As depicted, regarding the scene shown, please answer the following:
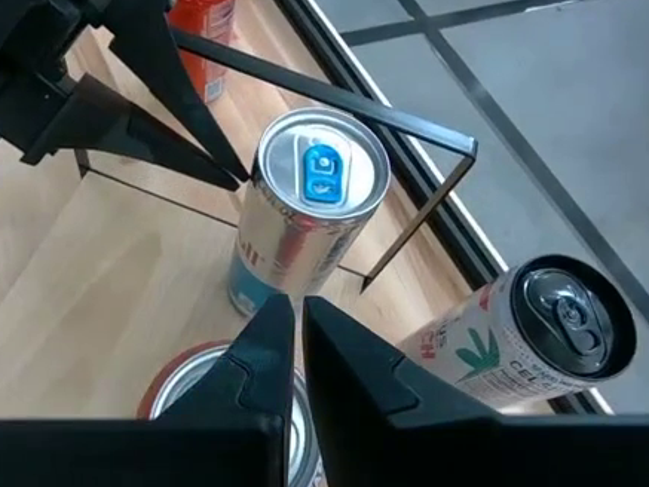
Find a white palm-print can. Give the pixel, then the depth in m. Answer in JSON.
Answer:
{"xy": [533, 331], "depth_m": 0.207}

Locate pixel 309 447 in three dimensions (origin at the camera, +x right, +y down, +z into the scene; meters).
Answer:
(-0.005, 0.064, 0.152)

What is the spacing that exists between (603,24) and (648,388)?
1.530 m

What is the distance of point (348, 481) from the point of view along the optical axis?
75 mm

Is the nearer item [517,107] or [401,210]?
[401,210]

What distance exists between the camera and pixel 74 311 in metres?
0.264

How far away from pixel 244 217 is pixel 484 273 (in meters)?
0.234

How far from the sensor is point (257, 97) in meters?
0.429

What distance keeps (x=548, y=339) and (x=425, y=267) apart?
0.614ft

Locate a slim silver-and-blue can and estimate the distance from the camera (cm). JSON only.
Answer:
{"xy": [300, 198], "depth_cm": 17.9}

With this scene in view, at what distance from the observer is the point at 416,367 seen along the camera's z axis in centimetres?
7.5

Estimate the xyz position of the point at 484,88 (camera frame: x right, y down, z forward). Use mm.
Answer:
(564, -555, 1818)

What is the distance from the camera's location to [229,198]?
1.229 ft

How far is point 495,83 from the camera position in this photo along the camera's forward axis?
1.843m

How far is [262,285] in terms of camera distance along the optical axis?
0.236 metres

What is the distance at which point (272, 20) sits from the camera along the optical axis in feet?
1.573

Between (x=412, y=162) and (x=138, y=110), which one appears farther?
(x=412, y=162)

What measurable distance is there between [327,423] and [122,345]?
0.214 m

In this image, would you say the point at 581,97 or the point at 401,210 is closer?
the point at 401,210
